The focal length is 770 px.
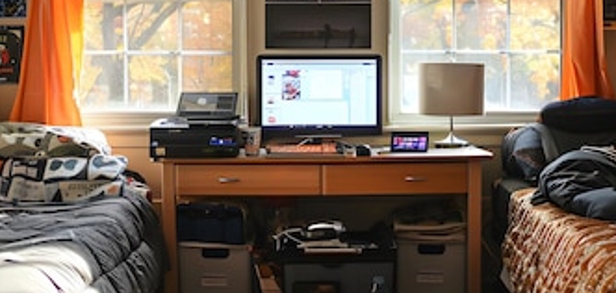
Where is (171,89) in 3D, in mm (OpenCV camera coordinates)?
(-655, -274, 3718)

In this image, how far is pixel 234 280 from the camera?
3.24 m

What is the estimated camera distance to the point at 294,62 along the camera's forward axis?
3.50 m

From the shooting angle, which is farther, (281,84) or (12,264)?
(281,84)

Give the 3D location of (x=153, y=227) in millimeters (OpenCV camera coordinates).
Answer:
(-634, 329, 3202)

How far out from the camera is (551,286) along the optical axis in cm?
249

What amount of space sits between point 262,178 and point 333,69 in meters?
0.64

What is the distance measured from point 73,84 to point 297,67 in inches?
40.7

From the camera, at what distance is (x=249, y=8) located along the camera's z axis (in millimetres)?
3583

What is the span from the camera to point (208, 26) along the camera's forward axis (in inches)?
145

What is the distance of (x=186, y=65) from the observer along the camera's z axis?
370 cm

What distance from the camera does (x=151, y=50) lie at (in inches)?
146

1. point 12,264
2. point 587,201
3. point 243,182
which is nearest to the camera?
point 12,264

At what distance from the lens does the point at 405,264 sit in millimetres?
3248

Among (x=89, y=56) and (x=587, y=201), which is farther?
(x=89, y=56)

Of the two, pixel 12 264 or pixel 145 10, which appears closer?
pixel 12 264

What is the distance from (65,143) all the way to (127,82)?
0.55 m

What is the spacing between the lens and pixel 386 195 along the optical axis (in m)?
3.47

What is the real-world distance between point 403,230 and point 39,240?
1.46 m

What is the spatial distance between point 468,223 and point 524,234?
0.34m

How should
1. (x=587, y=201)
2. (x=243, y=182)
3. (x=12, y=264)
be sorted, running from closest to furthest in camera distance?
(x=12, y=264) < (x=587, y=201) < (x=243, y=182)

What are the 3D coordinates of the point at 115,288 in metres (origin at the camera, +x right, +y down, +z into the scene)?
(-0.62, 0.46, 2.54)

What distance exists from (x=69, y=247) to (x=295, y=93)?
4.58ft
